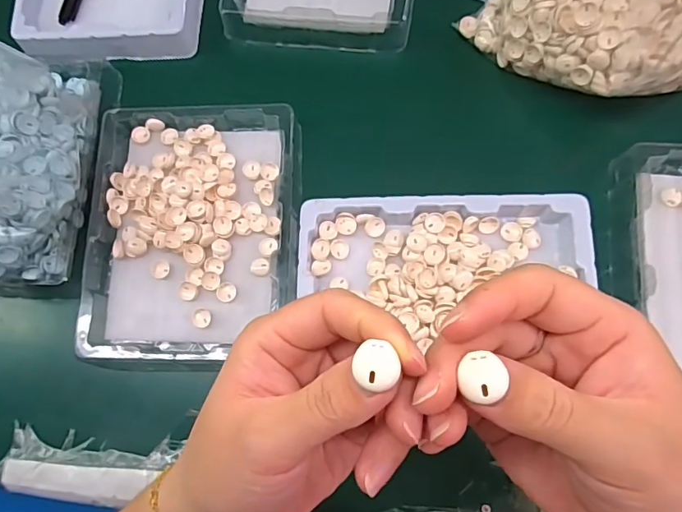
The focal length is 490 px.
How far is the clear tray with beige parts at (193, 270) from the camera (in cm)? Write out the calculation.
Opposite edges: (188, 107), (188, 363)
Physical size ≈ 20.8 cm
Size in pixels = 363 − 107 = 256 px
Depth = focal length × physical size ÷ size in pixels = 490 × 20.8 ÷ 256 = 39.8 cm
